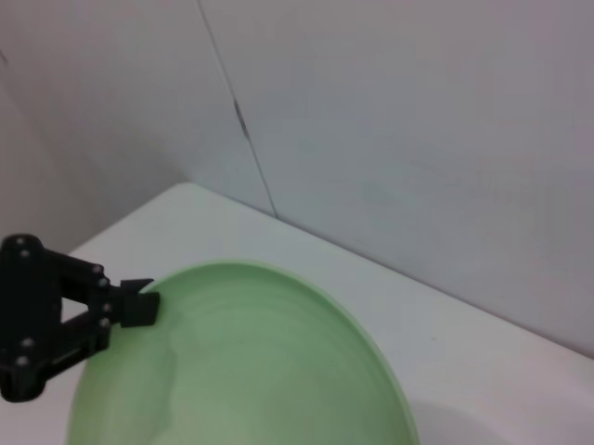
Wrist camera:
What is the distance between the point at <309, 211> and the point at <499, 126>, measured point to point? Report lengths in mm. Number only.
288
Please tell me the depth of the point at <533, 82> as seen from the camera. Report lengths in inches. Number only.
13.7
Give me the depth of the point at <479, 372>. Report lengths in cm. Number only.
46.3
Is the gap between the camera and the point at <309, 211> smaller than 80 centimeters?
yes
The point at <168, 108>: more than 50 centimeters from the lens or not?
yes
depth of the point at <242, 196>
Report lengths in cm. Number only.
73.6
